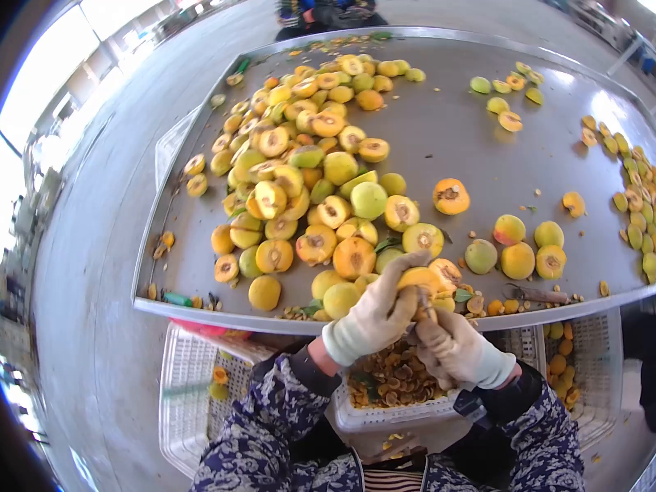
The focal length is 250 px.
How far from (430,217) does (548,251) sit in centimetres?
24.5

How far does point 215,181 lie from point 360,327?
55.6cm

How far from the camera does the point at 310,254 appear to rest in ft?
1.398

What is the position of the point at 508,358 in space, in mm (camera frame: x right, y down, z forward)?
(206, 133, 216)

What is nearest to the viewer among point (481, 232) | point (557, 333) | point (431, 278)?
point (431, 278)

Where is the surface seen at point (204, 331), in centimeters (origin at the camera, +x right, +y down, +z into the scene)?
(-31.6, 21.0, 55.1)

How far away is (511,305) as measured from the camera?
0.344 m

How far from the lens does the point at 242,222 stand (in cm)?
46.7

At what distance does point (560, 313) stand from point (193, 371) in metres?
1.038

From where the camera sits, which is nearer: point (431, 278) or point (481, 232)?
point (431, 278)

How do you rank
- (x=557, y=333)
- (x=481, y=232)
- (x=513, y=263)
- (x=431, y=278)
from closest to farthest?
1. (x=431, y=278)
2. (x=513, y=263)
3. (x=481, y=232)
4. (x=557, y=333)

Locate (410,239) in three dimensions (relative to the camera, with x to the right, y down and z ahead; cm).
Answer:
(13.5, -1.1, 39.9)

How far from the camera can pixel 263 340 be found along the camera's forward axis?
0.838 metres

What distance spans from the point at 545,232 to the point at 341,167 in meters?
0.410

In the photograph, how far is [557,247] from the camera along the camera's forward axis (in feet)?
1.051

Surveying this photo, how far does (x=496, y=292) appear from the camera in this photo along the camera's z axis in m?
0.357

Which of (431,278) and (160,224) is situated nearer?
(431,278)

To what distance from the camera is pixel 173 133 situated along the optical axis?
109.9 cm

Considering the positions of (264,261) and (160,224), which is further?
(160,224)

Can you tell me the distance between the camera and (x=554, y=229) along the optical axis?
1.114ft

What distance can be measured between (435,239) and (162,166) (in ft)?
4.050

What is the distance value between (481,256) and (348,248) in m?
0.225

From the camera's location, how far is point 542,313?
0.294 meters
